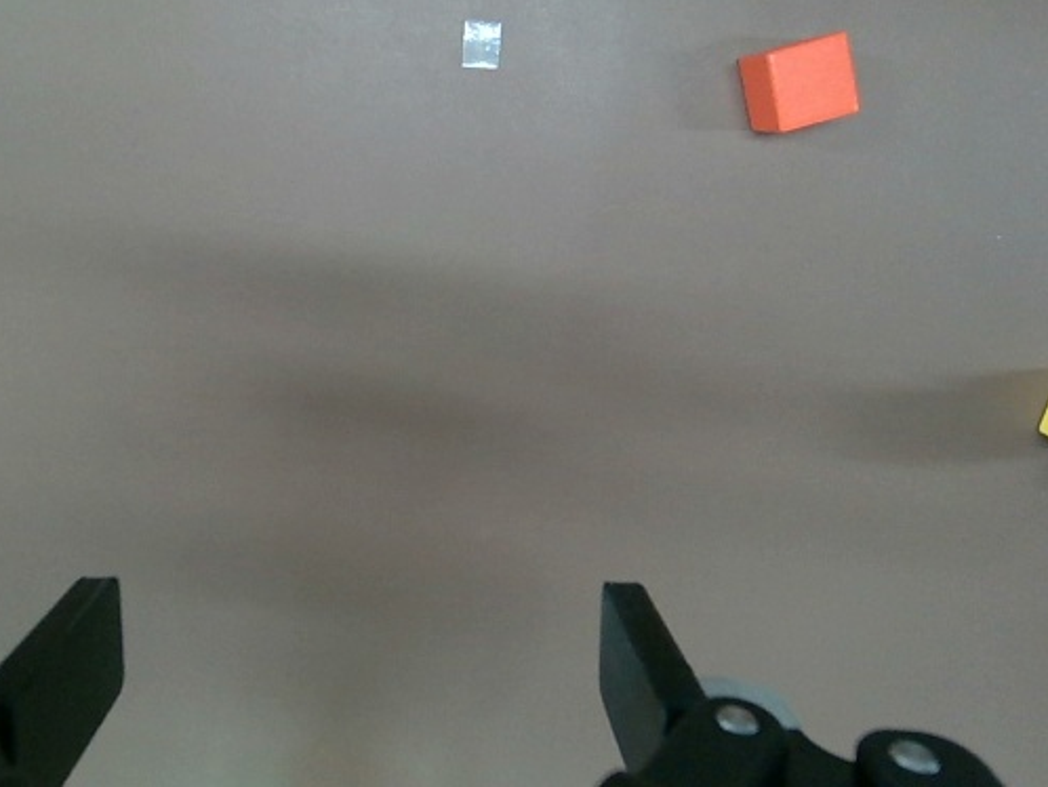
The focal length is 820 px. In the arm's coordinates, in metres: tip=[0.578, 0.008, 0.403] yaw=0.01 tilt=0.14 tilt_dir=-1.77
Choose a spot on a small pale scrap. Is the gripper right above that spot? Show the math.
Small pale scrap: pixel (480, 34)
Spot straight below the gripper: (417, 245)
Error right in the image: about 0.043 m
Error up in the image: about 0.139 m
Image right, in the arm's axes = (cos(yaw), sin(yaw)) = (cos(0.01), sin(0.01)) = (1.000, 0.010)
Image up, in the arm's axes = (-sin(yaw), cos(yaw)) = (-0.010, 1.000)
Move = error right * image right + error up * image up = 0.043 * (1.000, 0.010) + 0.139 * (-0.010, 1.000) = (0.042, 0.139) m
Goal = tip + move = (0.578, 0.008) + (0.042, 0.139) = (0.620, 0.147) m
Length of the move = sqrt(0.042^2 + 0.139^2) = 0.145 m
Lined up (within 0.02 m)? 0.145 >= 0.02, so no
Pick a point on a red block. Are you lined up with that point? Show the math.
Red block: pixel (798, 83)
Spot straight below the gripper: (417, 245)
Error right in the image: about 0.234 m
Error up in the image: about 0.105 m
Image right, in the arm's axes = (cos(yaw), sin(yaw)) = (cos(0.01), sin(0.01)) = (1.000, 0.010)
Image up, in the arm's axes = (-sin(yaw), cos(yaw)) = (-0.010, 1.000)
Move = error right * image right + error up * image up = 0.234 * (1.000, 0.010) + 0.105 * (-0.010, 1.000) = (0.233, 0.107) m
Goal = tip + move = (0.578, 0.008) + (0.233, 0.107) = (0.811, 0.115) m
Length of the move = sqrt(0.233^2 + 0.107^2) = 0.256 m
Lined up (within 0.02 m)? 0.256 >= 0.02, so no
